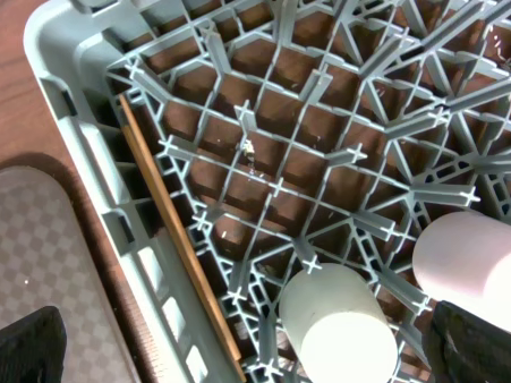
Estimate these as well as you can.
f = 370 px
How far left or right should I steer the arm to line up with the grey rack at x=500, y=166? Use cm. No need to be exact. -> Right by 20 cm.
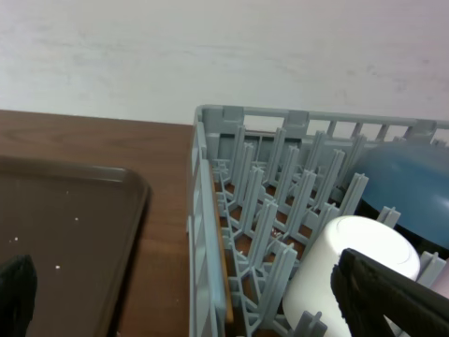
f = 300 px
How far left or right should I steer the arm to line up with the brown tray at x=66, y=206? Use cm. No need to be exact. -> Left by 14 cm.
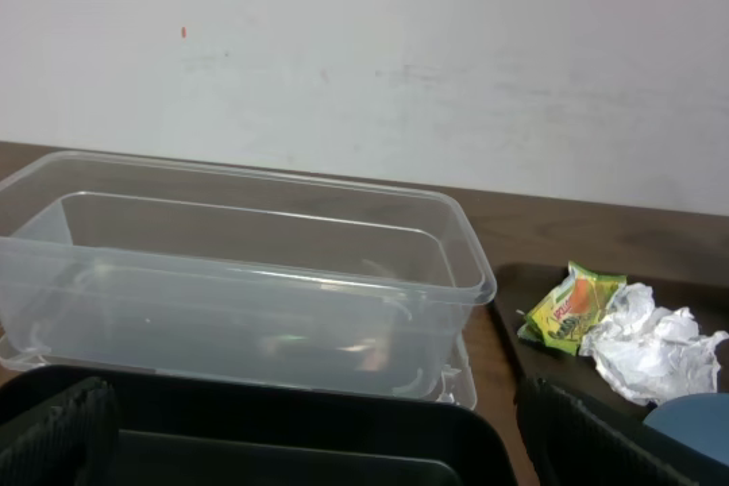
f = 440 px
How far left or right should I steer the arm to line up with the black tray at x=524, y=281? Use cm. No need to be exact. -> Right by 20 cm.
